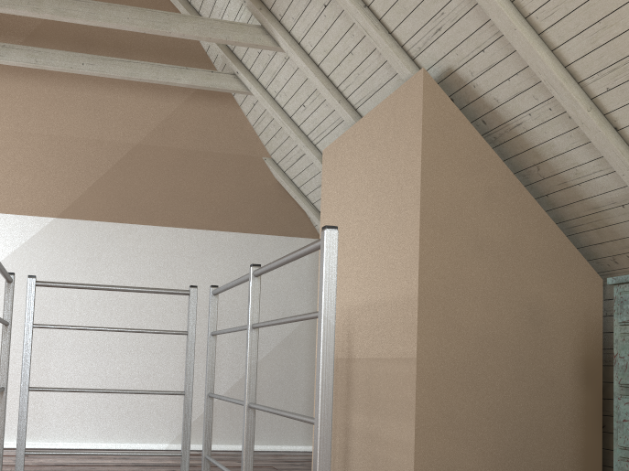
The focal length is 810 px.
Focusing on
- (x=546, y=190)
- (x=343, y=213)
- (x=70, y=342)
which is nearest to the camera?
(x=546, y=190)

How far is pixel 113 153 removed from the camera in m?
4.44

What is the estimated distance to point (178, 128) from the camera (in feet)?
14.6

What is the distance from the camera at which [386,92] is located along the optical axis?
3.25 m

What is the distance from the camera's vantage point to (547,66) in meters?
2.42

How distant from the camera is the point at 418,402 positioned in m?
2.65

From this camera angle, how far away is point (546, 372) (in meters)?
2.80

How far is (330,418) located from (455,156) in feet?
4.33

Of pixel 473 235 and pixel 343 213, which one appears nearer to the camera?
pixel 473 235

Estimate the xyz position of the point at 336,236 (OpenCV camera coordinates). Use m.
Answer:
(0.05, 0.00, 1.85)

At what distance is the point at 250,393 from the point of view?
8.23 feet

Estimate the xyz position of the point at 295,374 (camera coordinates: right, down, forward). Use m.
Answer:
(-0.12, 0.84, 4.82)

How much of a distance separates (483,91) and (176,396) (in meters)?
2.67

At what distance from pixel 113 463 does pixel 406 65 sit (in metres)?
2.32

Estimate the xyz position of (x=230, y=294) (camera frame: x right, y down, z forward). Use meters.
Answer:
(-0.50, 0.35, 4.77)

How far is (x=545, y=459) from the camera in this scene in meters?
2.75

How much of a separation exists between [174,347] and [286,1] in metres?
2.17

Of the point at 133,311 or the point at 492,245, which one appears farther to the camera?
the point at 133,311

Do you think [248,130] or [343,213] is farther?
[248,130]

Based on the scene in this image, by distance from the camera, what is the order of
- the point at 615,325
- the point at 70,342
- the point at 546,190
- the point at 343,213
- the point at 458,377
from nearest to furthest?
the point at 615,325 → the point at 458,377 → the point at 546,190 → the point at 343,213 → the point at 70,342

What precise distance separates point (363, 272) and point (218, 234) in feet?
5.80

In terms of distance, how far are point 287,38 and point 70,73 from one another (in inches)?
53.0

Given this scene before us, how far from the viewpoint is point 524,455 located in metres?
2.73
